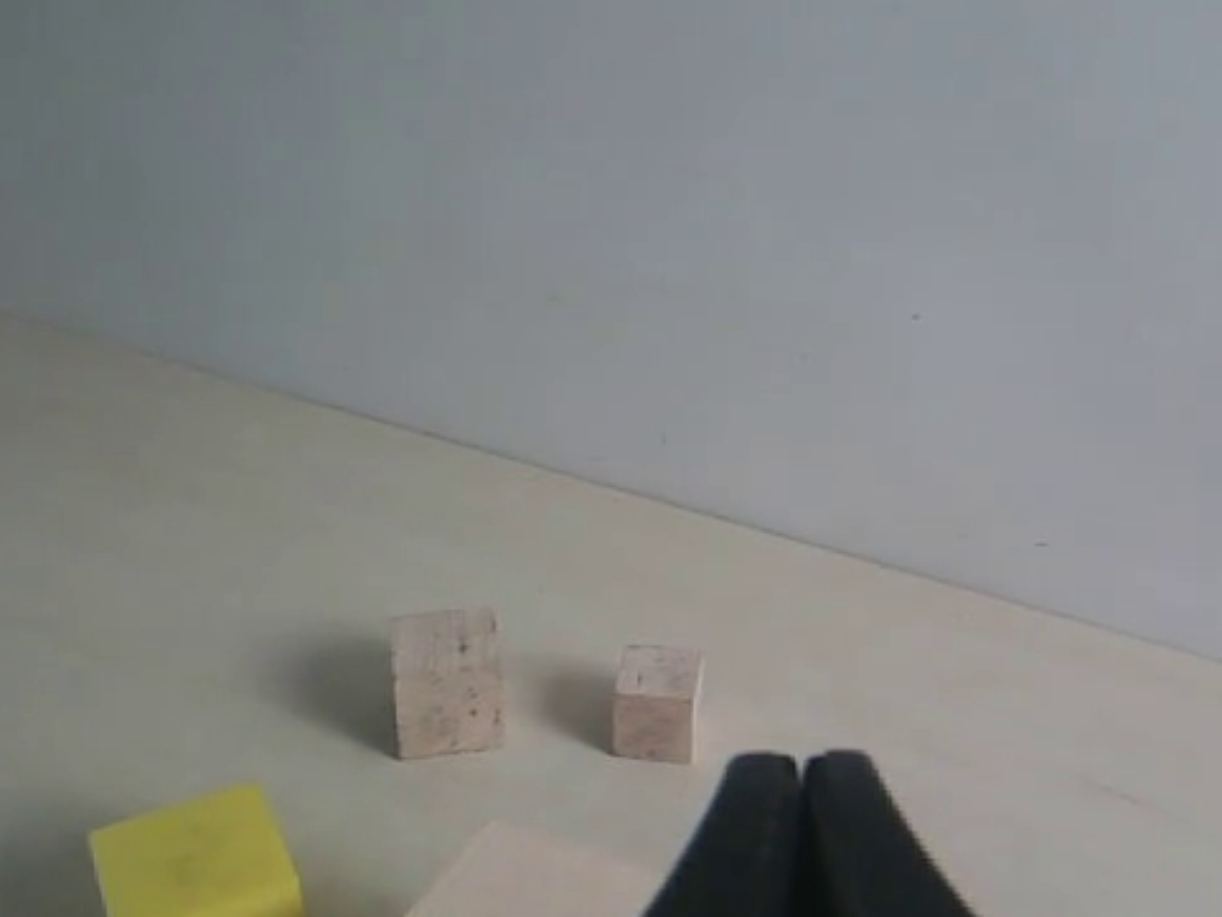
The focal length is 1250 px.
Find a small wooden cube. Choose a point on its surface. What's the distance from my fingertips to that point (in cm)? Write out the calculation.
Where the fingertips would meet: pixel (802, 848), depth ≈ 12.0 cm
Small wooden cube: pixel (448, 661), depth ≈ 59.6 cm
Ahead = object depth - fingertip depth = 59.6 - 12.0 = 47.6 cm
Right of the fingertips ≈ -16.2 cm
Down from the fingertips ≈ 4.4 cm
Straight-line distance = sqrt(ahead^2 + right^2 + down^2) = sqrt(47.6^2 + (-16.2)^2 + 4.4^2) = 50.5 cm
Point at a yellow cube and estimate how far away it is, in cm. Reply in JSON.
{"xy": [199, 882], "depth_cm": 45.3}
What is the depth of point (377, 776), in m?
0.595
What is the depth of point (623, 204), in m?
0.762
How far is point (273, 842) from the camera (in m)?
0.473
